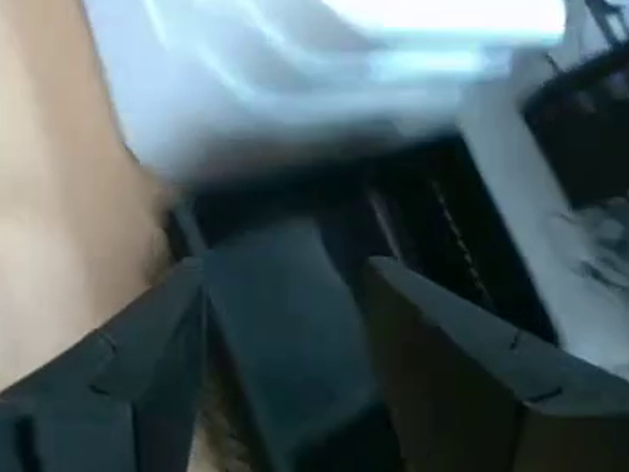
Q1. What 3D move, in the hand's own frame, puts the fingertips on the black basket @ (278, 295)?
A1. right 0.3 inches / down 2.7 inches / forward 4.2 inches

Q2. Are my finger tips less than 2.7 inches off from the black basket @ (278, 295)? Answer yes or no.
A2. no

